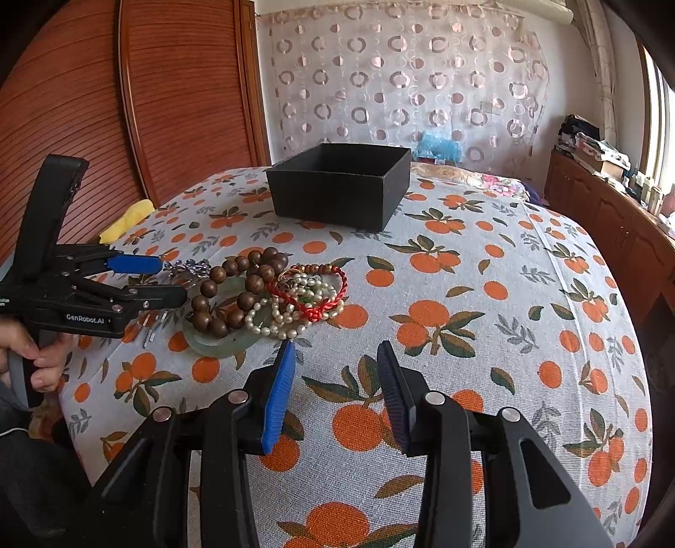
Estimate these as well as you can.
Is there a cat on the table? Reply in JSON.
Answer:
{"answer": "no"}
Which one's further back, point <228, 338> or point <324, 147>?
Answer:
point <324, 147>
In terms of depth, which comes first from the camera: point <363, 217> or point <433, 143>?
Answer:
point <363, 217>
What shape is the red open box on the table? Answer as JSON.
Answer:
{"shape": "rectangular", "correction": "The open box is black, not red."}
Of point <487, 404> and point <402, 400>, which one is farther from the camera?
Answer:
point <487, 404>
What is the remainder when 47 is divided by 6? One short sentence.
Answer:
The remainder is 5.
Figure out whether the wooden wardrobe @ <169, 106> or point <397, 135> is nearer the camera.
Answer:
the wooden wardrobe @ <169, 106>
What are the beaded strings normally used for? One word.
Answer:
Adornment
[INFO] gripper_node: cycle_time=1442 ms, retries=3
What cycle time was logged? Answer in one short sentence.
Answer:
The logged cycle time was 1442 ms.
